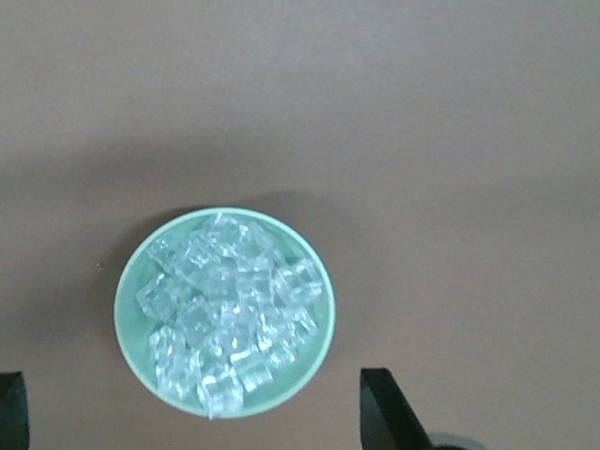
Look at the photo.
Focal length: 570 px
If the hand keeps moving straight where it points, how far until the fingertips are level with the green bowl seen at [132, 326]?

7.0 inches

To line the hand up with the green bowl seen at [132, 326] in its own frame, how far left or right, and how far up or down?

1.9 inches left, 2.1 inches down

